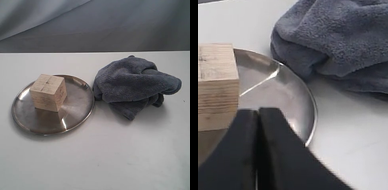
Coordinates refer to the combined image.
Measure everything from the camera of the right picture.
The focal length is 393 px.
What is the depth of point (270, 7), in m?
0.784
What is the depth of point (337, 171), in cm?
45.8
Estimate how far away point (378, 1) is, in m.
0.585
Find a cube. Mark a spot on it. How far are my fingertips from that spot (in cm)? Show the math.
Where the fingertips would meet: pixel (259, 152), depth ≈ 12.0 cm
Cube: pixel (204, 85), depth ≈ 45.9 cm
Forward = object depth − fingertip depth = 45.9 − 12.0 = 33.9 cm
Right of the fingertips ≈ -6.0 cm
Down from the fingertips ≈ 1.2 cm
Distance = √(forward² + right² + down²) = √(33.9² + (-6.0)² + 1.2²) = 34.4 cm
